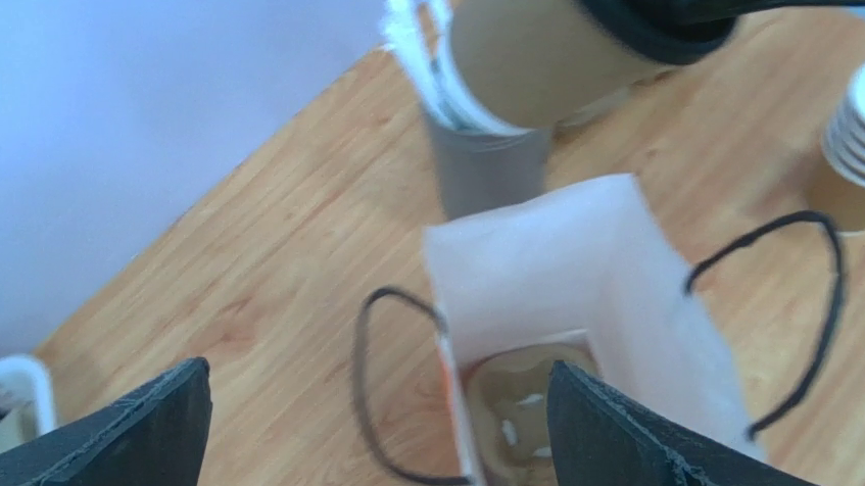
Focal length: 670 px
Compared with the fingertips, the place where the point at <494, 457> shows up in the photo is lower.
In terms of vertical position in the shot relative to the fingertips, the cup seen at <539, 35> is further up.
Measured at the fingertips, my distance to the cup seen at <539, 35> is 14.3 cm.
